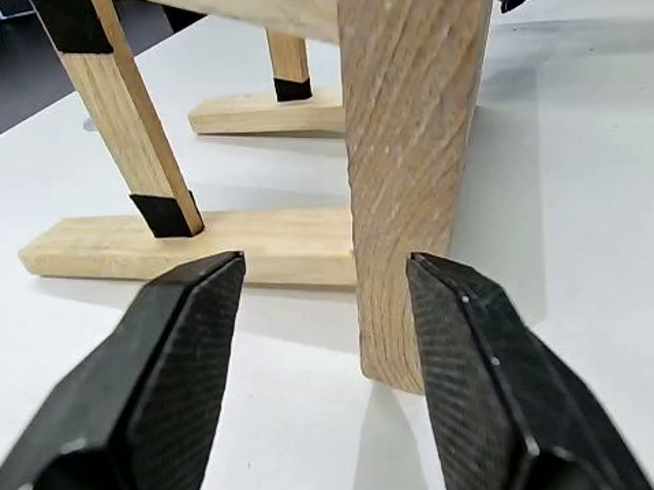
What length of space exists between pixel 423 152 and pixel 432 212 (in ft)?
0.054

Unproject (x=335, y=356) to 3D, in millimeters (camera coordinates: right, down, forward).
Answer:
(3, 44, 161)

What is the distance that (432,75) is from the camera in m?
0.089

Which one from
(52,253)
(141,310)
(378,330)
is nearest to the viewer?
(141,310)

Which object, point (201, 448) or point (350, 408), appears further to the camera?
point (350, 408)

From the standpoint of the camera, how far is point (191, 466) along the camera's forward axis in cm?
6.9

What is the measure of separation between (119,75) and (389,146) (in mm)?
129

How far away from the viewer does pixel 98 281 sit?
0.231m

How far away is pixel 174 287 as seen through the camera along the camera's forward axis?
0.073 meters

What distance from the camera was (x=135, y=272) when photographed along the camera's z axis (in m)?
0.213

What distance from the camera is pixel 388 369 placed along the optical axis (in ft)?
0.478

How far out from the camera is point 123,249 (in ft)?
0.705

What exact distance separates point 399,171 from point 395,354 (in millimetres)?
67

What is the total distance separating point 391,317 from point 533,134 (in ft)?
0.636

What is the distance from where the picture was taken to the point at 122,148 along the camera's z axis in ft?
0.625

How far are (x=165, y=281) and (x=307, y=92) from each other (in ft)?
0.918

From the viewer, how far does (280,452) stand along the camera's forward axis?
13.6 centimetres

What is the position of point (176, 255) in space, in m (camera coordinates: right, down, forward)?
(-0.073, 0.005, 0.201)

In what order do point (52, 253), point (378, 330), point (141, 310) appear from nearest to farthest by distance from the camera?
point (141, 310) → point (378, 330) → point (52, 253)

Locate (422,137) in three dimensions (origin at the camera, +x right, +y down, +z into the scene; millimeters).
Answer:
(23, -25, 97)

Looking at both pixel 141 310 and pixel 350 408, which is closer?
pixel 141 310

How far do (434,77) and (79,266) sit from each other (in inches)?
8.28

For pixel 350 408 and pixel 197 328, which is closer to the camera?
pixel 197 328
